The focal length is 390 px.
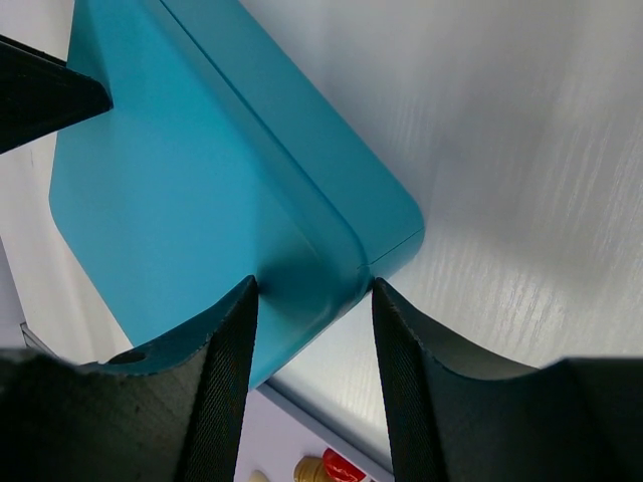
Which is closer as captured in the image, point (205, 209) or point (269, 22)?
point (205, 209)

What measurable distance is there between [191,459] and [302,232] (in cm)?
7.3

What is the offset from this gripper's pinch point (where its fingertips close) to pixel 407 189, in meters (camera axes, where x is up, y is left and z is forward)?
(0.041, -0.040, 0.025)

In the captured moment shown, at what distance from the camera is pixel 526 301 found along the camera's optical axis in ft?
0.519

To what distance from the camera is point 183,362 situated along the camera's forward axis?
7.1 cm

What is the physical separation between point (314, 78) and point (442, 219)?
0.290 ft

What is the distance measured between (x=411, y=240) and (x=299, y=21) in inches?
4.46

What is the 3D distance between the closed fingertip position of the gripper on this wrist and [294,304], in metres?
0.015

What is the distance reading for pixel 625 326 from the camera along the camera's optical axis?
0.140 metres

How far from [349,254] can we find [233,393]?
0.055m

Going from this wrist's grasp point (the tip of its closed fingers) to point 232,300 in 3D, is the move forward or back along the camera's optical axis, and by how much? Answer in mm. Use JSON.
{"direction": "back", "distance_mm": 32}

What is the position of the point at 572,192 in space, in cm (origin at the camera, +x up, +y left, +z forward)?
(1.7, -8.8, 13.8)

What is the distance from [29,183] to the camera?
0.449 m

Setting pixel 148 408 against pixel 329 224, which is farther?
pixel 329 224

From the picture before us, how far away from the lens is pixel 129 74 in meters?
0.162

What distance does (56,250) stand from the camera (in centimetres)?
45.9

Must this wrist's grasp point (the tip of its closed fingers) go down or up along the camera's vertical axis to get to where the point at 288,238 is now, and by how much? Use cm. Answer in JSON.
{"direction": "up", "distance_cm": 1.9}

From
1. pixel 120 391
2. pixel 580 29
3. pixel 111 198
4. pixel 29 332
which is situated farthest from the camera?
pixel 29 332

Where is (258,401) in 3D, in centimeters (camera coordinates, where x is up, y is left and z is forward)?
(-12.0, 4.8, 29.4)

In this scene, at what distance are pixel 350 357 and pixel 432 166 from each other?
120 mm

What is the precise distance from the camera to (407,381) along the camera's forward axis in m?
0.091

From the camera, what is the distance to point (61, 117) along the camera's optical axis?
0.165 m

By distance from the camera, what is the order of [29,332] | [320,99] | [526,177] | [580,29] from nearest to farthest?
[580,29] → [526,177] → [320,99] → [29,332]

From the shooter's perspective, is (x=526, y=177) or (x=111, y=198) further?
(x=111, y=198)

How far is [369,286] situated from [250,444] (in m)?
0.246

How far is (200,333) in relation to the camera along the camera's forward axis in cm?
9.1

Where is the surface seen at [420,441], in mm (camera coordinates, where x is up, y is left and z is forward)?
(-41, -20, 79)
